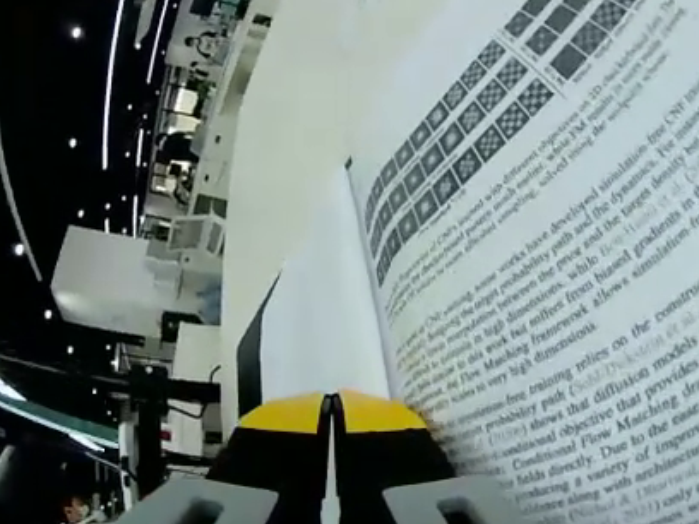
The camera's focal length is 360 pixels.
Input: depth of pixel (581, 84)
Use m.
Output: 0.071 metres
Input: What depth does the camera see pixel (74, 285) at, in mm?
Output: 3460 millimetres
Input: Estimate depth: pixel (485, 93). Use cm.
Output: 10.2 centimetres
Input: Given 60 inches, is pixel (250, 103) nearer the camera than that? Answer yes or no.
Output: yes
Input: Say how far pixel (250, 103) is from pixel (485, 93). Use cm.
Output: 73.5 centimetres
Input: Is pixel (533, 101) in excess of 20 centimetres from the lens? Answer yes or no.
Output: no
